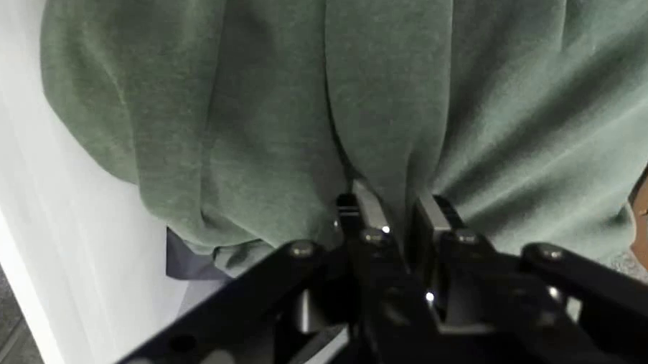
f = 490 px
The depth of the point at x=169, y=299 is 71 centimetres.
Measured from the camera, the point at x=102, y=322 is 49 centimetres away.
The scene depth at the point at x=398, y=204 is 17 centimetres.
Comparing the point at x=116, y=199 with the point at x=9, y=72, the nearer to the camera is the point at x=9, y=72.
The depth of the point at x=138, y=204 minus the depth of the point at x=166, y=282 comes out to -14 centimetres.
